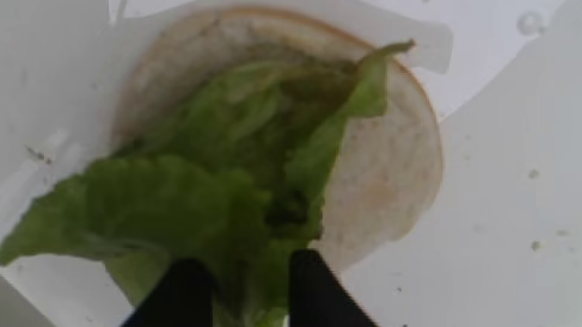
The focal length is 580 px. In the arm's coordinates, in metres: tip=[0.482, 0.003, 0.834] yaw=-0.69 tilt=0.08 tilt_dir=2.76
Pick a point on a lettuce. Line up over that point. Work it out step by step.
Lettuce: pixel (214, 190)
Where the gripper would land: (264, 171)
Error right in the picture: about -0.008 m
Error up in the picture: about 0.023 m (measured in the arm's xy plane; from this camera angle, the point appears below the landing spot)
Picture right, in the arm's axes = (cos(yaw), sin(yaw)) = (cos(-0.69), sin(-0.69)) = (0.771, -0.637)
Picture up, in the arm's axes = (-sin(yaw), cos(yaw)) = (0.637, 0.771)
Move = error right * picture right + error up * picture up = -0.008 * (0.771, -0.637) + 0.023 * (0.637, 0.771) = (0.008, 0.023) m
New position = tip + move = (0.482, 0.003) + (0.008, 0.023) = (0.490, 0.026) m
Distance to move = sqrt(0.008^2 + 0.023^2) = 0.024 m
Lined up to begin with (within 0.02 m)? 0.024 >= 0.02, so no
